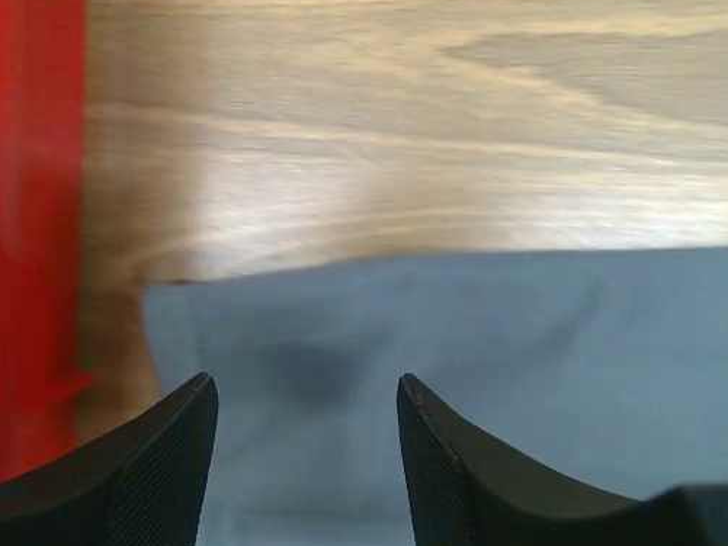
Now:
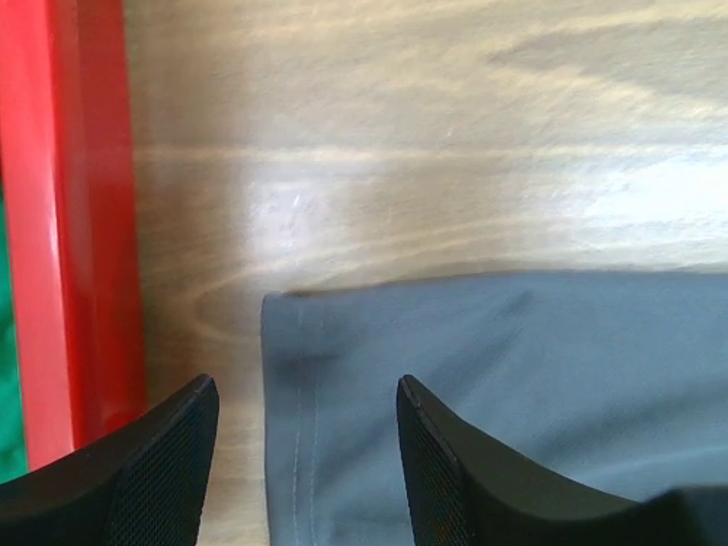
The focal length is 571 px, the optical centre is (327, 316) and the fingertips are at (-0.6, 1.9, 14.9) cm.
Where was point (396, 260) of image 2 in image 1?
[339, 241]
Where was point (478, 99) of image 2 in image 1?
[433, 90]
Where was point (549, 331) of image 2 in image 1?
[481, 322]
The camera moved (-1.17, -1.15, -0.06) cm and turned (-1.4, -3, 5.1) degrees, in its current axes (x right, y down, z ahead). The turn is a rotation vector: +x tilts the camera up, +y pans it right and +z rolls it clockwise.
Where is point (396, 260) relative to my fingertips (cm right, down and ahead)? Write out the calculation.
In image 1: (339, 241)
Lens distortion: small
With the camera's turn undone = (339, 241) rotated by (1.4, 3, -5.1) degrees = (362, 224)
Shift in y = 224 - 260 = -36 px
Pixels from centre = 224 - 316 = -92 px
Depth = (focal length * move down - pixels from centre * move ahead) / shift = (571 * (-1.15) - (-92) * (-0.06)) / (-36) = (-656.65 - 5.52) / (-36) = -662.17 / (-36) = 18.4 cm
Right of the camera = (x - centre x) * depth / focal length = (396 - 327) * 18.4 / 571 = 2.2 cm
Down from the camera = (y - centre y) * depth / focal length = (260 - 316) * 18.4 / 571 = -1.8 cm
Offset = (right, down, depth) - fingertips = (2.2, -1.8, 18.4) - (-0.6, 1.9, 14.9) = (2.8, -3.7, 3.5) cm
Is that point where the fingertips would close? no
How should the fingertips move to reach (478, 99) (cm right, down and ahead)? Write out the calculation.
In image 1: (433, 90)
Lens distortion: small
With the camera's turn undone = (433, 90) rotated by (1.4, 3, -5.1) degrees = (444, 61)
Shift in y = 61 - 99 = -38 px
Pixels from centre = 61 - 316 = -255 px
Depth = (focal length * move down - pixels from centre * move ahead) / shift = (571 * (-1.15) - (-255) * (-0.06)) / (-38) = (-656.65 - 15.3) / (-38) = -671.95 / (-38) = 17.7 cm
Right of the camera = (x - centre x) * depth / focal length = (478 - 327) * 17.7 / 571 = 4.7 cm
Down from the camera = (y - centre y) * depth / focal length = (99 - 316) * 17.7 / 571 = -6.7 cm
Offset = (right, down, depth) - fingertips = (4.7, -6.7, 17.7) - (-0.6, 1.9, 14.9) = (5.3, -8.6, 2.8) cm
Is that point where the fingertips would close? no
